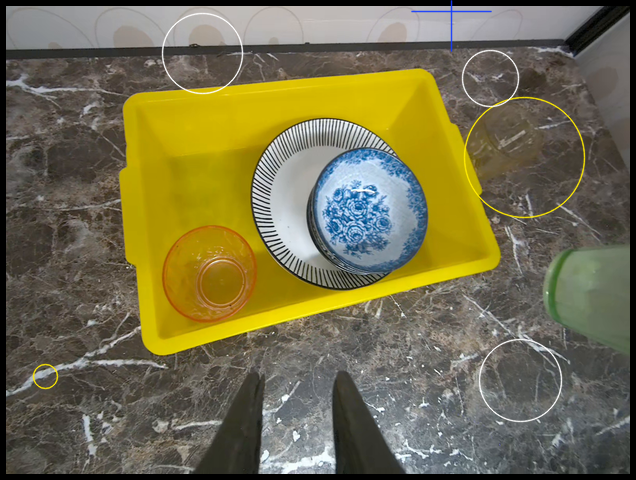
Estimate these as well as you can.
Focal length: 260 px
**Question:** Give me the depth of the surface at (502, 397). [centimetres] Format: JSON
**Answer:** {"result_cm": 36.8}

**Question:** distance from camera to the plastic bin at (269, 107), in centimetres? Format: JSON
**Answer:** {"result_cm": 31.2}

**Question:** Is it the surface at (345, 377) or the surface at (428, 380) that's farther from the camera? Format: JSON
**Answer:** {"result": "surface at (428, 380)"}

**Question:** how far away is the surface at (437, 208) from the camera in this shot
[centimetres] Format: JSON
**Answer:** {"result_cm": 35.8}

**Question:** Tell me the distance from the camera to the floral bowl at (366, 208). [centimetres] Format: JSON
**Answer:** {"result_cm": 30.4}

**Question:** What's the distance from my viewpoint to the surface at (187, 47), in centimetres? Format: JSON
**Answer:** {"result_cm": 40.9}

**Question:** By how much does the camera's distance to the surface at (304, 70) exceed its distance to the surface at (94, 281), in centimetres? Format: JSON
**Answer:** {"result_cm": 13.7}

